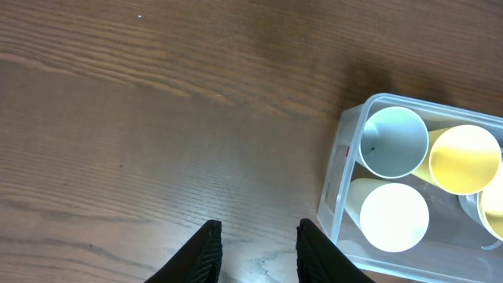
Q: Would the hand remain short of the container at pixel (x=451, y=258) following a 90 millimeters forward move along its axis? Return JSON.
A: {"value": true}
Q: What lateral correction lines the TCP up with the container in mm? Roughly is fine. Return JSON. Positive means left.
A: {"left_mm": -295}
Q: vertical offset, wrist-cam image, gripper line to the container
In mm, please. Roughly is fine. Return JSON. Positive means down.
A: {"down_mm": 249}
